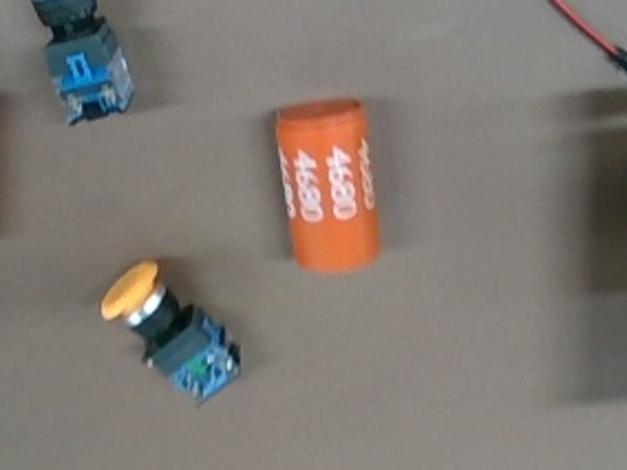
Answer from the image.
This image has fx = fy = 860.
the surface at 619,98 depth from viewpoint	44.9cm
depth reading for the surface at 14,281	47.0cm
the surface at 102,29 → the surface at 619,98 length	26.4cm
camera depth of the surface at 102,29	40.0cm
